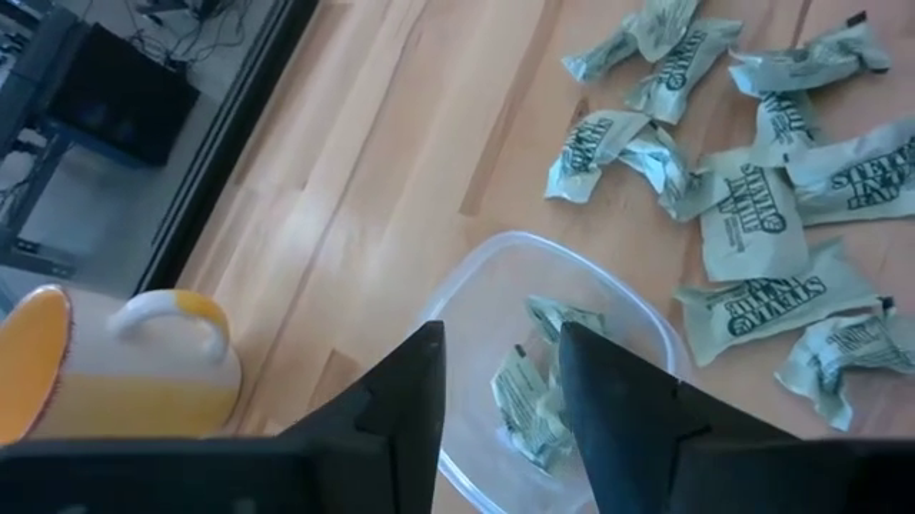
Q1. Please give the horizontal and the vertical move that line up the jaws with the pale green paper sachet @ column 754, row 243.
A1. Right: 9.6 cm and up: 0.4 cm.

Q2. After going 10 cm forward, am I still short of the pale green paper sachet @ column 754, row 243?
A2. No.

